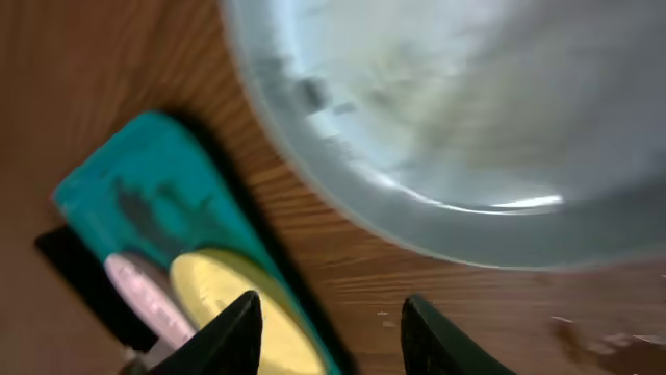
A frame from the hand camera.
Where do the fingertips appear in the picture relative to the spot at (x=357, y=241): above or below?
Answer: The fingertips appear below the spot at (x=357, y=241) in the picture.
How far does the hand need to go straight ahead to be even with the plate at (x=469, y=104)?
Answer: Roughly 59 millimetres.
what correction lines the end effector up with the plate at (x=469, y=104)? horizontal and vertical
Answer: 53 millimetres to the right and 46 millimetres up to line up with the plate at (x=469, y=104).
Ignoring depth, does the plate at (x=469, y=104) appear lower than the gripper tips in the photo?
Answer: No.
